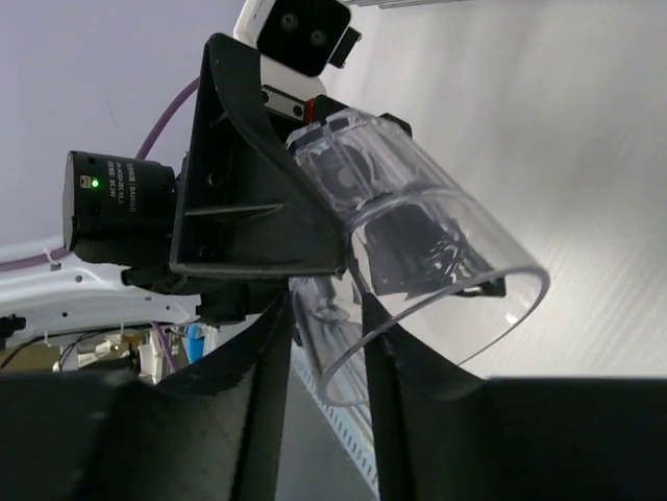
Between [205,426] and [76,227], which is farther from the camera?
[76,227]

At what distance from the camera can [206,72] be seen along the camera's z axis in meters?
0.169

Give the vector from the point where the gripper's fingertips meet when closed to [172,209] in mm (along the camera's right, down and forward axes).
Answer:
(-92, -42, 87)

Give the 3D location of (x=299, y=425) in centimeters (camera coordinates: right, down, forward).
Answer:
(-5.3, 26.2, 61.0)

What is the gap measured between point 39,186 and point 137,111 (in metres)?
0.206

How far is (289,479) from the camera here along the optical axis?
2.124 feet

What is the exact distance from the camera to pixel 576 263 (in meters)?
0.266

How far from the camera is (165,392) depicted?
41mm

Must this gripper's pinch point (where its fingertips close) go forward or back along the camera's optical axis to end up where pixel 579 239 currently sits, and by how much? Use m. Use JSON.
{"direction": "forward", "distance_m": 0.114}

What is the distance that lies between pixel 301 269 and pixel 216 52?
0.327ft

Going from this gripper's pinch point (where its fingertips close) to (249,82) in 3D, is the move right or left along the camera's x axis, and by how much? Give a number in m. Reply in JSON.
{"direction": "left", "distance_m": 0.032}

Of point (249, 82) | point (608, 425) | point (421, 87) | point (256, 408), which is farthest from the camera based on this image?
point (421, 87)

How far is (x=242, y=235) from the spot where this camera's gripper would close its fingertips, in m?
0.040

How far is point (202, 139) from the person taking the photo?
16.5 centimetres

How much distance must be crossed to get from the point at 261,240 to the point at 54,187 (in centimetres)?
71.9

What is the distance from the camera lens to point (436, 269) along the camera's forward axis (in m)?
0.128

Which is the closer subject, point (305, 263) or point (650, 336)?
point (305, 263)

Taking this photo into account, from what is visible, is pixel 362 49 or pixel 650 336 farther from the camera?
pixel 362 49

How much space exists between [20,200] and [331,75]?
56.8 centimetres

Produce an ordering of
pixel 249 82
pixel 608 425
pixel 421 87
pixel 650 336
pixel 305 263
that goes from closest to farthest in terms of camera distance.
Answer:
1. pixel 608 425
2. pixel 305 263
3. pixel 249 82
4. pixel 650 336
5. pixel 421 87

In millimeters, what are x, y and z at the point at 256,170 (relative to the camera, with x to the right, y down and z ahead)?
(-29, -29, 151)

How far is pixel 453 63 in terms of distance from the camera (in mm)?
345

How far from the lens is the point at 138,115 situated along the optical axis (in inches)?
27.84

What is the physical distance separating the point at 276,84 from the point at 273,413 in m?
0.174

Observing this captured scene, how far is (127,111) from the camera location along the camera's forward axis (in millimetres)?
696

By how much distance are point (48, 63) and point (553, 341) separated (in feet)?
2.488

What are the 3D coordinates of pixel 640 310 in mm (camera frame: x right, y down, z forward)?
(179, 35, 236)
